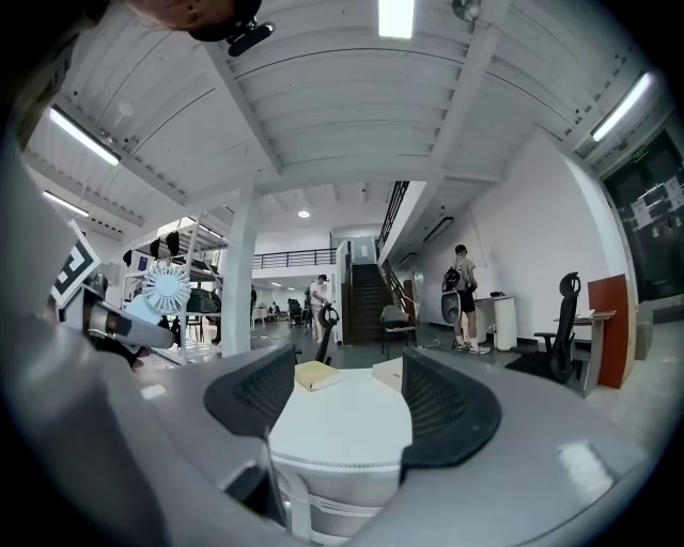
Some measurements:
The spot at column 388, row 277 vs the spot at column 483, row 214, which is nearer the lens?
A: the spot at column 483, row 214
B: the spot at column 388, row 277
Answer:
A: the spot at column 483, row 214
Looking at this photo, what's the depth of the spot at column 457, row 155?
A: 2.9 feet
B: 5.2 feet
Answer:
B: 5.2 feet
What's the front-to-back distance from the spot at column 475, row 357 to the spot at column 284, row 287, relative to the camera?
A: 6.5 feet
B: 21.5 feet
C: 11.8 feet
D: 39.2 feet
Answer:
C: 11.8 feet
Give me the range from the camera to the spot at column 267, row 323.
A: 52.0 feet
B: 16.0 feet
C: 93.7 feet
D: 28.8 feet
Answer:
B: 16.0 feet
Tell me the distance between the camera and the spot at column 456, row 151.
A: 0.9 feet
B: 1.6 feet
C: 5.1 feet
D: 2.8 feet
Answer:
C: 5.1 feet
